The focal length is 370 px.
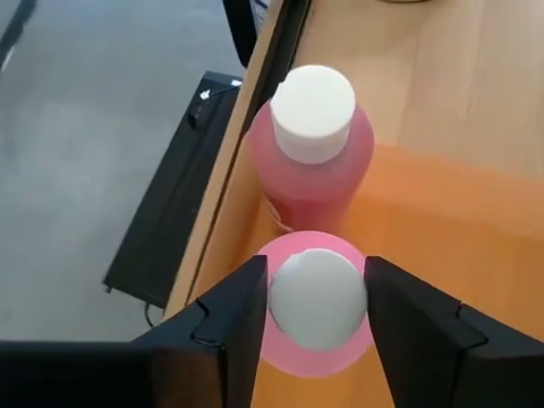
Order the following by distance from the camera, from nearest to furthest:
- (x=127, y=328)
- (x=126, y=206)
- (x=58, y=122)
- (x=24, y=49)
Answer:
(x=127, y=328)
(x=126, y=206)
(x=58, y=122)
(x=24, y=49)

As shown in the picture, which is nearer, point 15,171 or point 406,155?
point 406,155

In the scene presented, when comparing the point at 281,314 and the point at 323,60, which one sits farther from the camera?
the point at 323,60

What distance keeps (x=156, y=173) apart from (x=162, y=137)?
2.125 feet

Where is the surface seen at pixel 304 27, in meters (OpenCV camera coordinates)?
(0.028, -0.154, 0.321)

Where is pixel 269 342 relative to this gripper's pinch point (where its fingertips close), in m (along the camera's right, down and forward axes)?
(-0.014, 0.021, -0.001)

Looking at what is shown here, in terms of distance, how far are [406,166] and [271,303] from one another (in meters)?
0.219

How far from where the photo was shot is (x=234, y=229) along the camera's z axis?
260 mm

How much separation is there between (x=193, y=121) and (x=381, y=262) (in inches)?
26.23

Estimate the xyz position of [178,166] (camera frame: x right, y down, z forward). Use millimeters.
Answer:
(-175, -71, 694)

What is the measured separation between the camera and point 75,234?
1213 millimetres

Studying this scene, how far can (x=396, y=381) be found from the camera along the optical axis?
0.271 feet

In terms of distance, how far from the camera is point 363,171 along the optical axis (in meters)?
0.142

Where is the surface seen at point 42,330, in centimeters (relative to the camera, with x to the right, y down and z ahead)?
(-70.4, 38.8, 112.9)

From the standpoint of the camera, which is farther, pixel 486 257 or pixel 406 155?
pixel 406 155

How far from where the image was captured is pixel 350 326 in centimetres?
8.9

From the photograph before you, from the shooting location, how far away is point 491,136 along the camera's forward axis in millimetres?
279

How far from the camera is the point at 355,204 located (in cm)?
27.3

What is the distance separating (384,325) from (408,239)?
0.189m

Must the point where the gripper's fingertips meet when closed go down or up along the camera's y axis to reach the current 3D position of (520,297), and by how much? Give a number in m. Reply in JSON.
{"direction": "down", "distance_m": 0.044}

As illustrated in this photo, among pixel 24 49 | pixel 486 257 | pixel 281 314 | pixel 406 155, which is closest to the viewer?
pixel 281 314

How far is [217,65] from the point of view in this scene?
4.491ft

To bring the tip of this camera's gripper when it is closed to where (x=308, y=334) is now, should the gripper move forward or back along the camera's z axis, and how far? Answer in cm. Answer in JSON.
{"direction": "back", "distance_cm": 2.1}

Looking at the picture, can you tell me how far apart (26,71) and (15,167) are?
39.5 centimetres

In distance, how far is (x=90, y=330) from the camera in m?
1.115

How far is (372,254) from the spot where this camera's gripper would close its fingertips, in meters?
0.165

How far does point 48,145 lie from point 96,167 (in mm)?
214
